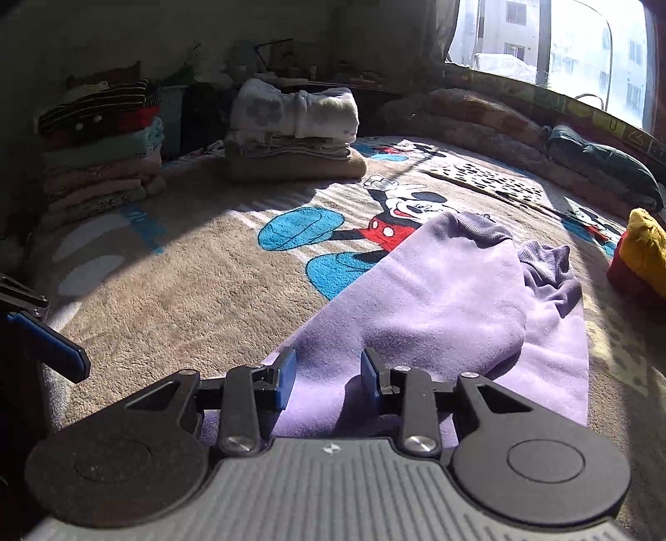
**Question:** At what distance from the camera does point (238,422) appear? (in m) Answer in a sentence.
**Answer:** Point (238,422) has a depth from the camera of 0.066 m.

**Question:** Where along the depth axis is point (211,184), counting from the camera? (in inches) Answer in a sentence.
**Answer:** The camera sees point (211,184) at a depth of 18.7 in.

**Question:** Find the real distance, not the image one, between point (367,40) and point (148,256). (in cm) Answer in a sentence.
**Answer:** The estimated distance from point (148,256) to point (367,40) is 216.7 cm.

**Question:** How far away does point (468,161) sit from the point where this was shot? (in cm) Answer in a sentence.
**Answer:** The distance from the camera to point (468,161) is 90.1 cm.

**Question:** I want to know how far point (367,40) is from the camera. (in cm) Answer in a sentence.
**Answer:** The camera is separated from point (367,40) by 164.9 cm.

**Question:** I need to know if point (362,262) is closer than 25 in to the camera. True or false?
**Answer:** True.

